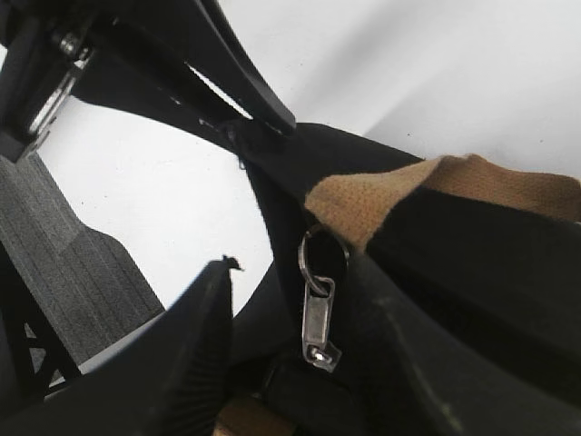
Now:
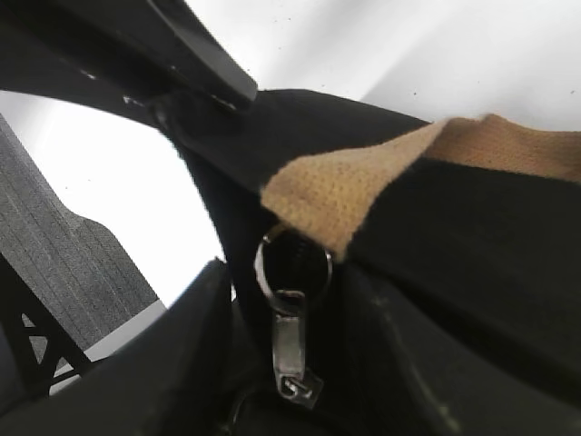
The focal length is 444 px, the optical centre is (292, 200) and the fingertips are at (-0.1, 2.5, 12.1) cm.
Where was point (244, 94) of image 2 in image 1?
[288, 123]
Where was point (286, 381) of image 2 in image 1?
[312, 349]
